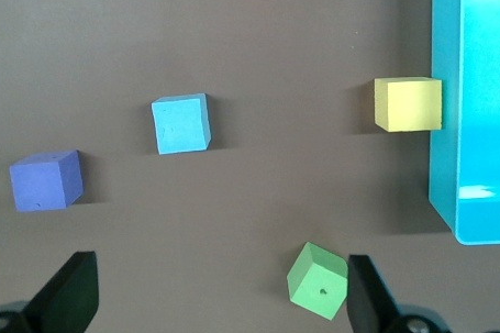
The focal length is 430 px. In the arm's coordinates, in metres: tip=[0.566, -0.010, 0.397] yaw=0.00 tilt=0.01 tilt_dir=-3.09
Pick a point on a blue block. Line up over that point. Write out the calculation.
Blue block: pixel (47, 184)
Spot straight below the gripper: (247, 119)
Error right in the picture: about -0.242 m
Error up in the picture: about -0.069 m
Picture right, in the arm's axes = (cos(yaw), sin(yaw)) = (cos(0.00), sin(0.00)) = (1.000, 0.000)
Picture up, in the arm's axes = (-sin(yaw), cos(yaw)) = (0.000, 1.000)
Move = error right * picture right + error up * picture up = -0.242 * (1.000, 0.000) + (-0.069) * (0.000, 1.000) = (-0.242, -0.069) m
Goal = tip + move = (0.566, -0.010) + (-0.242, -0.069) = (0.324, -0.079) m
Length of the move = sqrt((-0.242)^2 + (-0.069)^2) = 0.252 m
Lined up already (within 0.02 m)? 0.252 >= 0.02, so no
